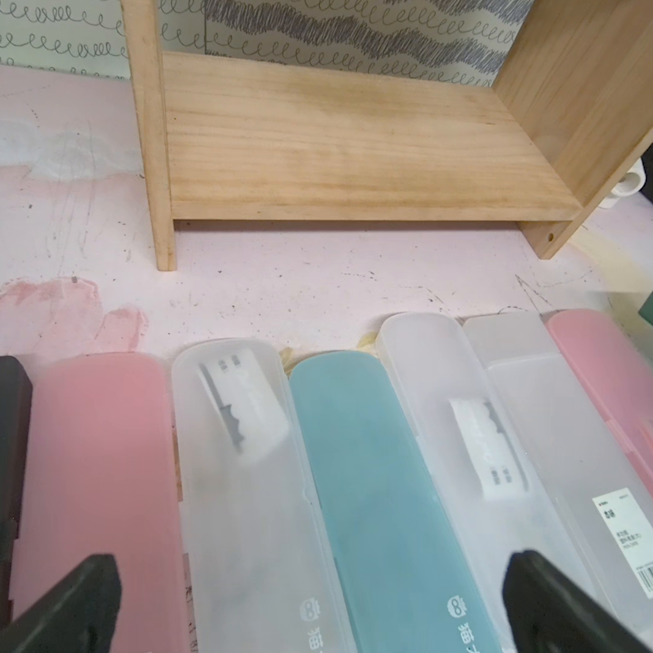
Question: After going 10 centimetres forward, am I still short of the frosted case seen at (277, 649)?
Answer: No

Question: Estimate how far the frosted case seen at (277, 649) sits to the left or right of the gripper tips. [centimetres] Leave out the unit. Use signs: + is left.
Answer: 1.7

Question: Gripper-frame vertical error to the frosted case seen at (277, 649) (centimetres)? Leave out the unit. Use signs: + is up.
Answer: -12.6

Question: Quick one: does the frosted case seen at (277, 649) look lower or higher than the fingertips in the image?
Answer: Lower

